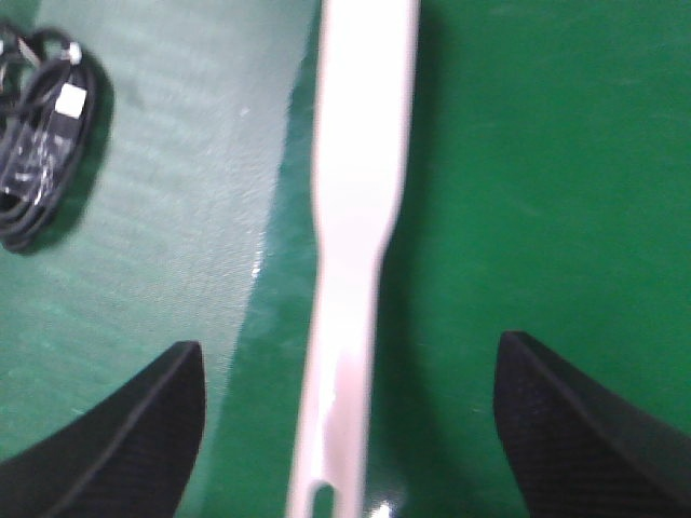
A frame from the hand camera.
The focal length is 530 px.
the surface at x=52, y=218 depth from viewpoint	0.293 m
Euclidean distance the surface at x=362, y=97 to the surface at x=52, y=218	0.183 m
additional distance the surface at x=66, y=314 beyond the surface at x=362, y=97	0.051 m
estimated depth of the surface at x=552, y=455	0.096 m
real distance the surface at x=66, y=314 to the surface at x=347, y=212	0.169 m
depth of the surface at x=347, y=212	0.229 m
